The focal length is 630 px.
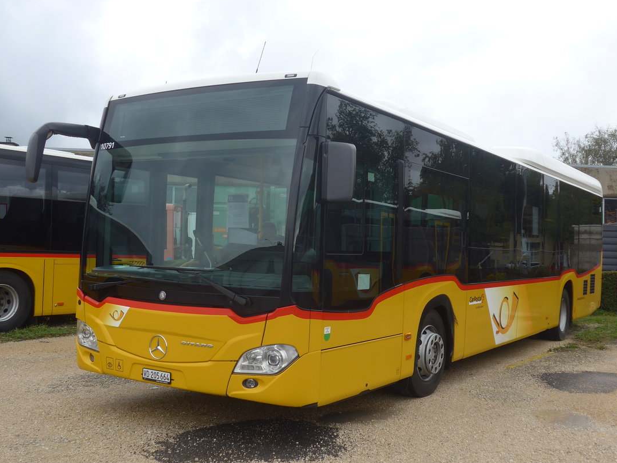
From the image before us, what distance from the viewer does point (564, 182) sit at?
36.0 feet

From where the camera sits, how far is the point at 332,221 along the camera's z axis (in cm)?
497

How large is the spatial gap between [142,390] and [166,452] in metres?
2.03

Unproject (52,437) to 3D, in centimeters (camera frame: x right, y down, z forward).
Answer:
(-205, 165, 500)

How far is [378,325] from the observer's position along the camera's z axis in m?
5.53

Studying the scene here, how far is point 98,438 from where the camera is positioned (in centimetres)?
501

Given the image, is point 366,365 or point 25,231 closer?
point 366,365

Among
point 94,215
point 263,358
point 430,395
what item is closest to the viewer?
point 263,358

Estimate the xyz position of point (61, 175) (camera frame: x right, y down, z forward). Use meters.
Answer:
(-4.36, -0.99, 11.12)

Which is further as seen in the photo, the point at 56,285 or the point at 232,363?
the point at 56,285

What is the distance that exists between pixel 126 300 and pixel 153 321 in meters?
0.37

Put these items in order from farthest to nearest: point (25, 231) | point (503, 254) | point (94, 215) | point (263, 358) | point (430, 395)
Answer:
1. point (25, 231)
2. point (503, 254)
3. point (430, 395)
4. point (94, 215)
5. point (263, 358)

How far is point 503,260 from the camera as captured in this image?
27.3 feet

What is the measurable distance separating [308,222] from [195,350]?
1.31 metres

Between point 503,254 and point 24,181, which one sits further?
point 24,181

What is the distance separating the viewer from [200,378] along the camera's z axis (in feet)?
15.7

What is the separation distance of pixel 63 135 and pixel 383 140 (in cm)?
288

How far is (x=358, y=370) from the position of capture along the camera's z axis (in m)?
5.28

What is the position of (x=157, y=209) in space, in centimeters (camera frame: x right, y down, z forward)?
(-125, -18, 522)

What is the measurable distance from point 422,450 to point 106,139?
3835mm

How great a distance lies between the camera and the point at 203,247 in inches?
192

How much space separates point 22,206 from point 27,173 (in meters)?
5.54

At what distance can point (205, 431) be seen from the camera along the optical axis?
5.26 m
